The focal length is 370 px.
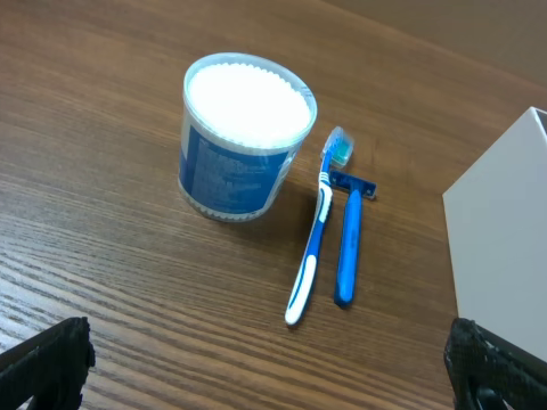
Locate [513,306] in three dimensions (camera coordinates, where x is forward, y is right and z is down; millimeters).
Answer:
(215, 140, 60)

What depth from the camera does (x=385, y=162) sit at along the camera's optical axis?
34.9 centimetres

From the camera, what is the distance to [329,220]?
0.941 ft

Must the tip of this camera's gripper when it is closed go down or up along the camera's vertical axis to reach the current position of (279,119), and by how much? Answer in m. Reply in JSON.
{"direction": "up", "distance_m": 0.085}

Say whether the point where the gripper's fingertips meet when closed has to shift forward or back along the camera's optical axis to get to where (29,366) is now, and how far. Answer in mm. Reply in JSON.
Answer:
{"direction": "back", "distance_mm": 23}

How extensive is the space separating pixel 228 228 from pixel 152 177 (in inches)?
2.66

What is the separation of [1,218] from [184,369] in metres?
0.142

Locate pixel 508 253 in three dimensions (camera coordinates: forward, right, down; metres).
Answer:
(0.233, 0.149, 0.031)

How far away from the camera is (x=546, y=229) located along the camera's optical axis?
21.1 centimetres

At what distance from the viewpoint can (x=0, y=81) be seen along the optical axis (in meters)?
0.284

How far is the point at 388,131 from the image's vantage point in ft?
1.247

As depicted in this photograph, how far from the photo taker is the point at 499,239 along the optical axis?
0.246 metres

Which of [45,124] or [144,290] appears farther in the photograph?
[45,124]

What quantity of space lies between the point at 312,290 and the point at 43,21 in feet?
1.139

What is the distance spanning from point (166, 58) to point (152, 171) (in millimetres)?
147

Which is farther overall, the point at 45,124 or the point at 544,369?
the point at 45,124

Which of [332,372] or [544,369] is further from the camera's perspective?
[332,372]

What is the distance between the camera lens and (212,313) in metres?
0.218

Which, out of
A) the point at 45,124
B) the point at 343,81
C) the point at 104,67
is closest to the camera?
the point at 45,124

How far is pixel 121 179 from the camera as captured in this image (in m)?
0.259

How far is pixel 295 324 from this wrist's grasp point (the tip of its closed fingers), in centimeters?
13.9

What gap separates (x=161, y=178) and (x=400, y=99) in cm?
29.5

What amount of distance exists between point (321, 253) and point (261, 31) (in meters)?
0.298

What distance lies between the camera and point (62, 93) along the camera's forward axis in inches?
11.54

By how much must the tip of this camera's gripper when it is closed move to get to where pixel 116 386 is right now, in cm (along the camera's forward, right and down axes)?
(8.8, -7.7, 5.7)

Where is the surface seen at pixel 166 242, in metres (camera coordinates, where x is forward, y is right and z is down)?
(0.238, -0.069, 0.024)

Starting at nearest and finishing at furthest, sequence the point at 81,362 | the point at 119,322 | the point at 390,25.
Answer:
1. the point at 81,362
2. the point at 119,322
3. the point at 390,25
